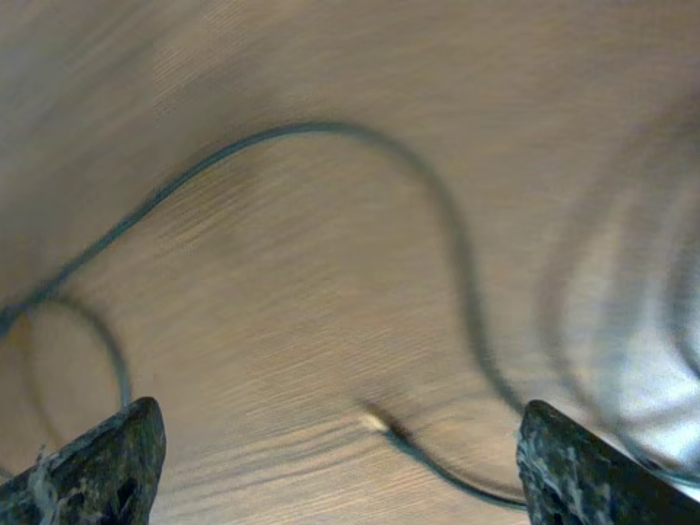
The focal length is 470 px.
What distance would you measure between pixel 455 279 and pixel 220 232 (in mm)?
158

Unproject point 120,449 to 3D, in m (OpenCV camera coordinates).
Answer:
(-0.039, 0.032, 0.079)

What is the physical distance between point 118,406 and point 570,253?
0.328m

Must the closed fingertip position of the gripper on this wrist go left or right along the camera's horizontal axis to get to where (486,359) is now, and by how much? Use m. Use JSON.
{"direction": "right", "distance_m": 0.083}

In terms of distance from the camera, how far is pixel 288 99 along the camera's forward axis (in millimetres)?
305

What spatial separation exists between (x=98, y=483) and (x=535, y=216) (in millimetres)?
251

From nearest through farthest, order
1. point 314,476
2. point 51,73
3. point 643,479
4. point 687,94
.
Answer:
point 643,479, point 687,94, point 314,476, point 51,73

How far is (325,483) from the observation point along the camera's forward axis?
12.16 inches

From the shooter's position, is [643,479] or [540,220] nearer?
[643,479]

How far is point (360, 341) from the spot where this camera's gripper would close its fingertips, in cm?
20.5

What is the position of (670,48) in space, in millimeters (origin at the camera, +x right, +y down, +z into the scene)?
(167, -112, 250)

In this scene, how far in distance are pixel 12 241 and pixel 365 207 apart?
0.955 feet

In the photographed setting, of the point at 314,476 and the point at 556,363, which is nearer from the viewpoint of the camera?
the point at 556,363

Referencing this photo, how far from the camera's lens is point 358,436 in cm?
30.2

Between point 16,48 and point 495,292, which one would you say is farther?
point 16,48

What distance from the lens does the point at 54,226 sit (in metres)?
0.358

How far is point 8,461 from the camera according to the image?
379 mm

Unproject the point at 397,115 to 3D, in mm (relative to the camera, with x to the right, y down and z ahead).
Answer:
(29, -89, 287)

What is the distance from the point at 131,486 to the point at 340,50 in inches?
10.83

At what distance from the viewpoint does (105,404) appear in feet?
1.154

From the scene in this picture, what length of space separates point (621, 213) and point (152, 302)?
305 mm

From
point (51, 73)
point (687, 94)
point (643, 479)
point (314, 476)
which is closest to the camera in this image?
point (643, 479)

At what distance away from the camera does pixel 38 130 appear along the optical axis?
35.8cm

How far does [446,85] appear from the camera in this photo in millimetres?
279

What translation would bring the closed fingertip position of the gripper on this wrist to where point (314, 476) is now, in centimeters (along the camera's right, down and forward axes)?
(-2.1, 10.6, 21.6)

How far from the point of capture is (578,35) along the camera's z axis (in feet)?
0.855

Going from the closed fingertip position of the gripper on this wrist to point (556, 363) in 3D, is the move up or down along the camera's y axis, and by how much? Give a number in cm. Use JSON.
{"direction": "down", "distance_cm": 2.3}
